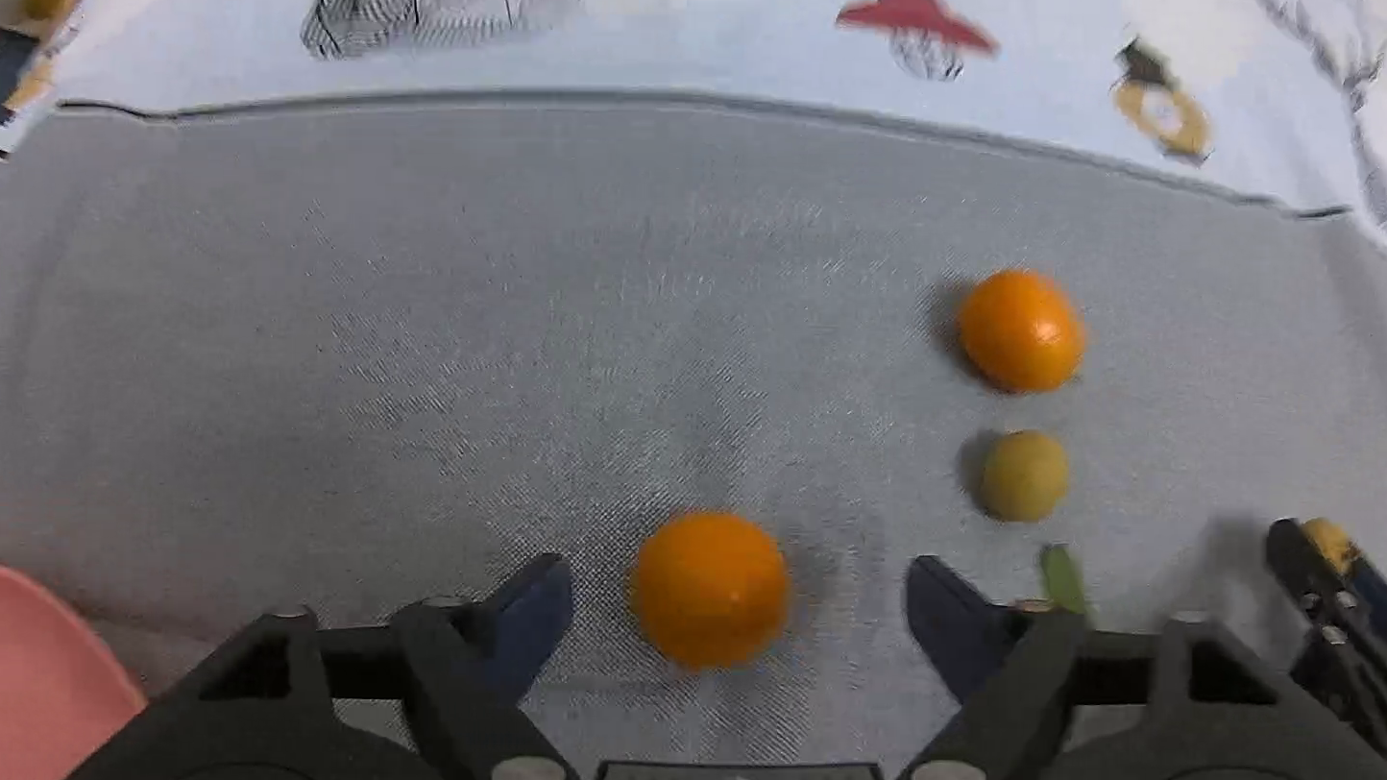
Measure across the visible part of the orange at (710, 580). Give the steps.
Real size ≈ 3.8 cm
Edge pixels: (710, 511), (710, 670)
Apparent size = 670 − 511 = 159 px
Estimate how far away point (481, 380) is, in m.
0.19
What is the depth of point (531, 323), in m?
0.20
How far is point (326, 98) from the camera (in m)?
0.23
